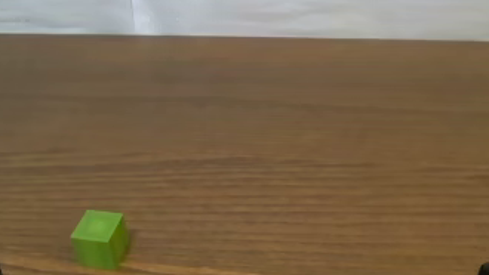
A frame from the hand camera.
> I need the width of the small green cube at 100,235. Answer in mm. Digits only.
36
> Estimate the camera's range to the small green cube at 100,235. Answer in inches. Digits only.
12
